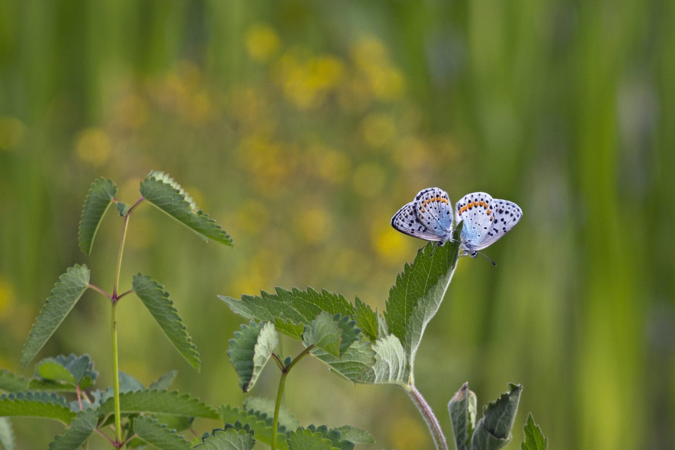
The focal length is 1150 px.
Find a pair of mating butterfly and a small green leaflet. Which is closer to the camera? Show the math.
Pair of mating butterfly: at (467, 210), depth ~ 31.7 cm
Small green leaflet: at (56, 309), depth ~ 24.8 cm
Compare the depths: 24.8 < 31.7
Closer: small green leaflet
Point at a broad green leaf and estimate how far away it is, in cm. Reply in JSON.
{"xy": [420, 293], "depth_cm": 25.0}
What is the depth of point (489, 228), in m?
0.317
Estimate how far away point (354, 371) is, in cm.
22.9
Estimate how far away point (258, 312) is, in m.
0.240
